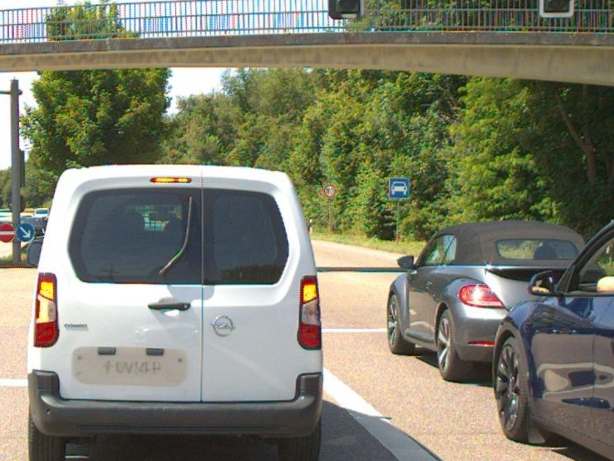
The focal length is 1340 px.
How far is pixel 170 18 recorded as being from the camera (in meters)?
40.8

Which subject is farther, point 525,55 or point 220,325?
point 525,55

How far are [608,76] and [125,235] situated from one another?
30.7m

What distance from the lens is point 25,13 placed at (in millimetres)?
38555

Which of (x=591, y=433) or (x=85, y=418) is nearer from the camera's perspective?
(x=85, y=418)

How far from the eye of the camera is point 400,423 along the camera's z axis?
401 inches

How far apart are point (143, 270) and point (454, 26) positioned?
115 ft

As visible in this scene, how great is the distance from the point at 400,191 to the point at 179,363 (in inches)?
1982

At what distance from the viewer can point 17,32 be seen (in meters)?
38.6

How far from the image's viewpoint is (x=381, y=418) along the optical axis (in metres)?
10.5

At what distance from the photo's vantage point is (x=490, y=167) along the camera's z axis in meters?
49.2

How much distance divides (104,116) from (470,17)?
14675 mm

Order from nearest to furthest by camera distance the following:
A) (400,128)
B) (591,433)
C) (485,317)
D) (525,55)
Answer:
(591,433) → (485,317) → (525,55) → (400,128)

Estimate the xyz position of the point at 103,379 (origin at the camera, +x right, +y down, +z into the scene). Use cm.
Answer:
(-116, 81, 760)

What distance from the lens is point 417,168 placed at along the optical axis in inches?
2318

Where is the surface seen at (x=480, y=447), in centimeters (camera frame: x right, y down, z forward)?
(117, 140, 926)

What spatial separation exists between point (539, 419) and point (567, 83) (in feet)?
115

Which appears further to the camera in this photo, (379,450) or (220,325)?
(379,450)

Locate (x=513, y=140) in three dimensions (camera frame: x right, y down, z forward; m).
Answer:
(7.33, -3.09, 49.02)

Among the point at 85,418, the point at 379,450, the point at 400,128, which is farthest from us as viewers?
the point at 400,128

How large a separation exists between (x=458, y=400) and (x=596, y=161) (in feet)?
125

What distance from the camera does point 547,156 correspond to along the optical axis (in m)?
43.9

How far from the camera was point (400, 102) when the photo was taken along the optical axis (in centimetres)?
6082
